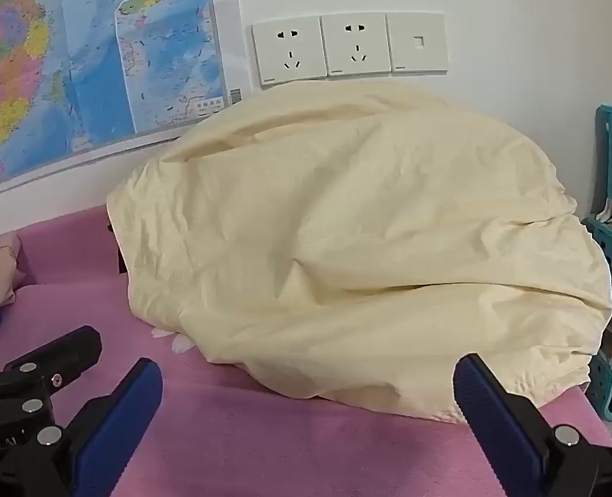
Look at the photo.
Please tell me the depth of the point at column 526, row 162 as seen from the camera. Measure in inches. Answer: 10.7 in
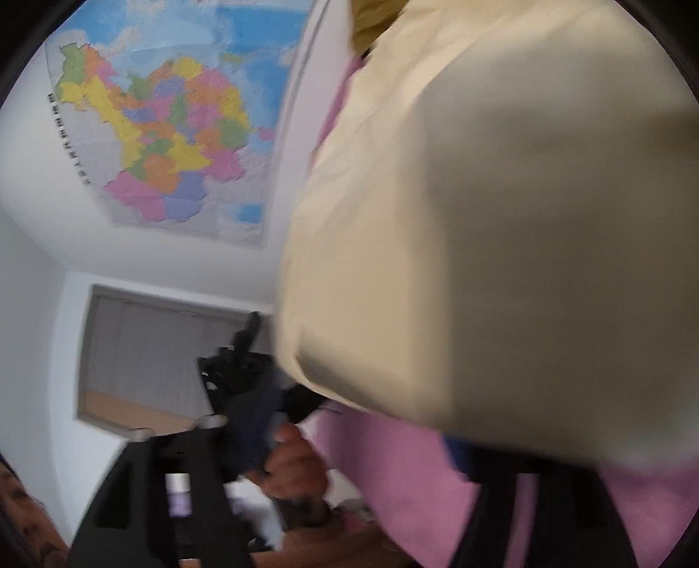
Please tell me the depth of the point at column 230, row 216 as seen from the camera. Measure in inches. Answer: 28.2 in
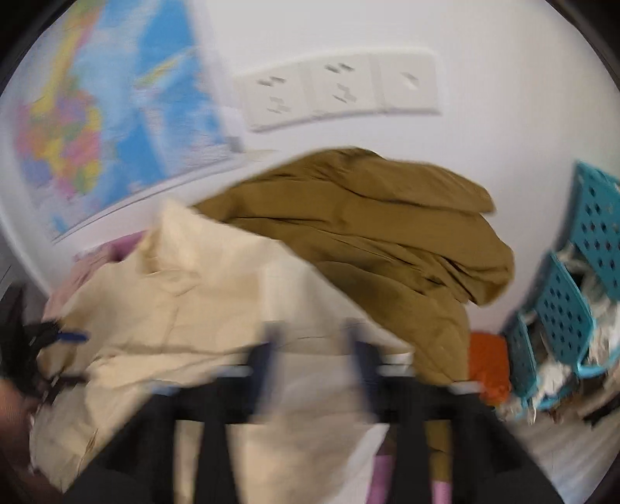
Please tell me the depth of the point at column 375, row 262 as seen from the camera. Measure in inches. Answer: 9.4 in
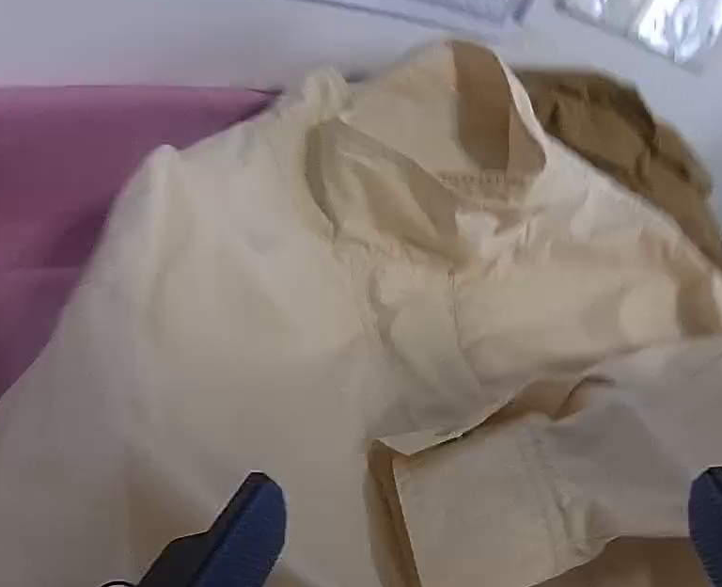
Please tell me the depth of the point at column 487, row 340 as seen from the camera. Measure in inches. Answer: 13.1 in
